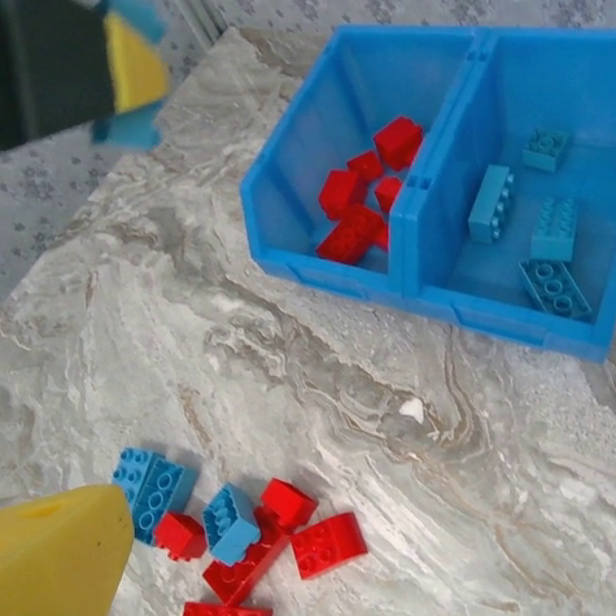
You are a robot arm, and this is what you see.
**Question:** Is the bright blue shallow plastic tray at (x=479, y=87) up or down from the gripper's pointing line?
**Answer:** You'd move up.

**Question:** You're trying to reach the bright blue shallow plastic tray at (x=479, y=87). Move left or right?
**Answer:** I'm going with right.

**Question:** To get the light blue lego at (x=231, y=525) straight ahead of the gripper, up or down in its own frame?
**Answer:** Move down.

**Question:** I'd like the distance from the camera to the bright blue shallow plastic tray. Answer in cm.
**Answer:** I'd estimate 40.5 centimeters.

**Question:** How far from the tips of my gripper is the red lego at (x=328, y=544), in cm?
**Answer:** 30.1 centimeters away.

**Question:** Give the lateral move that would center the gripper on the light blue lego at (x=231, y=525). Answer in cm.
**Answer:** 10.0 centimeters to the left, approximately.

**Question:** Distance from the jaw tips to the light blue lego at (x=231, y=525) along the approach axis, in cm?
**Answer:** It's 18.9 centimeters.

